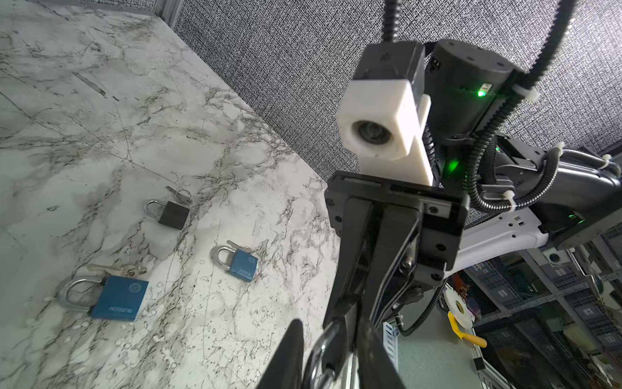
Input: Say whether the small blue padlock seen at x=242, y=266 is located less than 15 cm from the camera that shot this.
Output: No.
Input: Is the surface at x=239, y=75 at a shallower depth than the larger blue padlock seen at x=118, y=301?
Output: No.
Input: Say which is more distant from the camera: the surface at x=75, y=42 or the surface at x=79, y=272.
Output: The surface at x=75, y=42.
